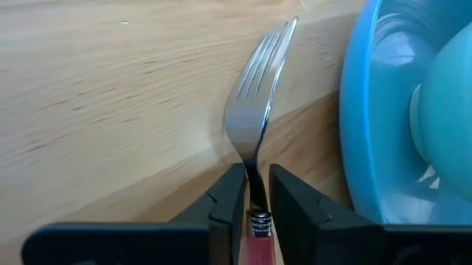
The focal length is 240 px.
> Give the vertical distance between the gripper's pointing direction and the red handle at pixel <258, 218> in the hand-mounted camera view.
down 1.3 centimeters
> How far in front of the end effector tip, along its axis, is the red-handled fork at pixel <258, 110>?
0.9 centimeters
> how to center the jaws on the red-handled fork at pixel <258, 110>? left or right, up or down, how much
left 0.1 centimeters / up 2.9 centimeters
